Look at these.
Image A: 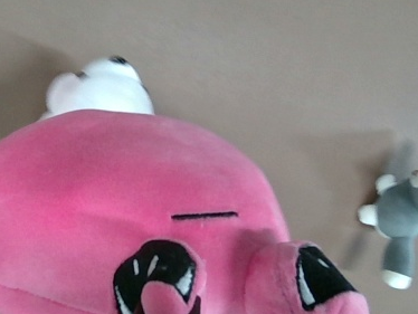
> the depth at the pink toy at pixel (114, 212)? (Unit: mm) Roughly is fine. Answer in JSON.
{"value_mm": 183}
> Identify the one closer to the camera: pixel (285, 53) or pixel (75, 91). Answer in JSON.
{"value": "pixel (75, 91)"}
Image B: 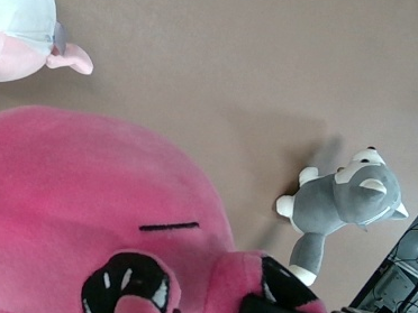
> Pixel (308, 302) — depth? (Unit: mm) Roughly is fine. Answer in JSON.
{"value_mm": 205}
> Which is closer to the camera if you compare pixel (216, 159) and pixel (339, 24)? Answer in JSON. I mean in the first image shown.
{"value": "pixel (216, 159)"}
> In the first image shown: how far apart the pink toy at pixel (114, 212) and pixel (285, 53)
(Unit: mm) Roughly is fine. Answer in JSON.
{"value_mm": 540}
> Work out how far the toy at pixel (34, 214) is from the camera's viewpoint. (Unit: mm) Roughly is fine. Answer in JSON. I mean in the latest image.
{"value_mm": 182}
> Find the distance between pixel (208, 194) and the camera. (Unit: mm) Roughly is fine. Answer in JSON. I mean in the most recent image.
{"value_mm": 212}
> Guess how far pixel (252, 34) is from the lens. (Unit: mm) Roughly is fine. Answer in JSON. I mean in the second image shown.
{"value_mm": 641}
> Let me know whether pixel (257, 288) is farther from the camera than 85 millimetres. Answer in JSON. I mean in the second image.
{"value": true}
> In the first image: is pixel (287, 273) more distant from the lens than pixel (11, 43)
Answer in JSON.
{"value": false}
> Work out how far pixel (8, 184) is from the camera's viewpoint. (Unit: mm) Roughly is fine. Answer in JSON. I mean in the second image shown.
{"value_mm": 185}
